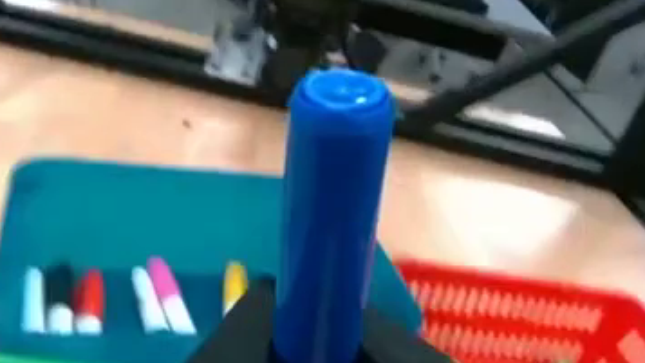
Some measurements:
Nearer to camera: the blue-capped marker located at [336, 219], or point [152, 289]? -> The blue-capped marker located at [336, 219].
Nearer to camera: point [523, 33], or point [282, 120]? -> Point [282, 120].
Nearer to camera: point [87, 275], or point [421, 181]? -> Point [87, 275].
